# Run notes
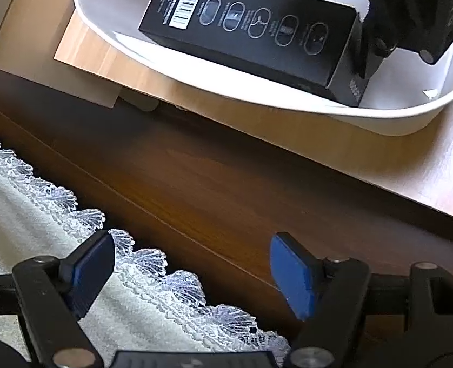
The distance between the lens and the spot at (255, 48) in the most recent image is 0.184 m.
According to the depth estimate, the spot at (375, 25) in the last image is 0.138 m from the camera.
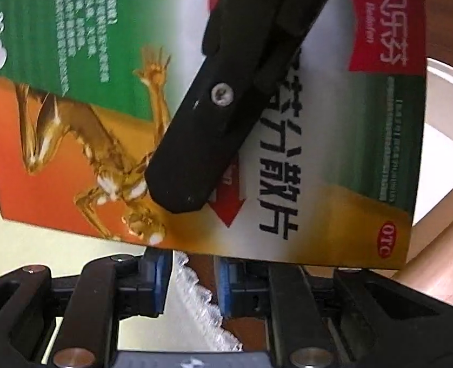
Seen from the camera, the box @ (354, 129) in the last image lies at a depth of 0.091 m.
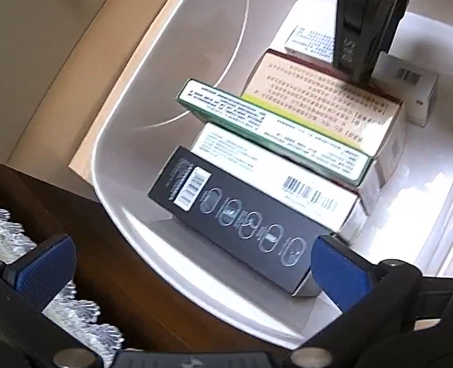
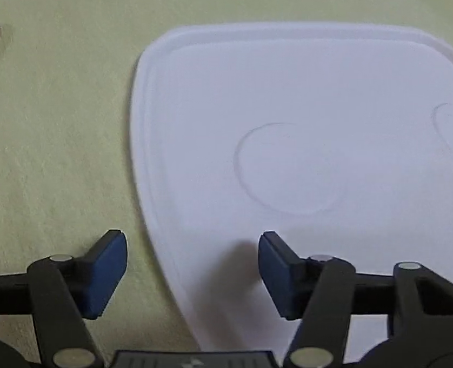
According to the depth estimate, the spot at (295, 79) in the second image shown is 0.089 m from the camera.
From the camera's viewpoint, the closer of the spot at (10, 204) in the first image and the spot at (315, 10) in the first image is the spot at (315, 10) in the first image.
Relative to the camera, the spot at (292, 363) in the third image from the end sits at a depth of 0.063 m.
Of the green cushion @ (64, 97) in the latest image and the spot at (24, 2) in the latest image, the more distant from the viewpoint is the spot at (24, 2) in the latest image.
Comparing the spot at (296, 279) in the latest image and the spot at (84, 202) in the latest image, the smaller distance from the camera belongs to the spot at (296, 279) in the latest image.
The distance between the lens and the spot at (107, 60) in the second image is 0.100 m.
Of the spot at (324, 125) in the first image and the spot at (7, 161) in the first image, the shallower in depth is the spot at (324, 125) in the first image.
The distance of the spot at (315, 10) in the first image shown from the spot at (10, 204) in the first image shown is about 0.363 m.
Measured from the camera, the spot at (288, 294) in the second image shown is 0.087 m away.
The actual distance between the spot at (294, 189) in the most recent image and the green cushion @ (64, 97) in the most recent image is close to 0.131 m.
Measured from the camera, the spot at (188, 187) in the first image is 0.526 m away.
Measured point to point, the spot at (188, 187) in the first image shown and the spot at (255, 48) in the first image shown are 0.354 m apart.
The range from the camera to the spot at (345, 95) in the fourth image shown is 0.237 m.
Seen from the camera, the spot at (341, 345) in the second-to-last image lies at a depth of 0.067 m.
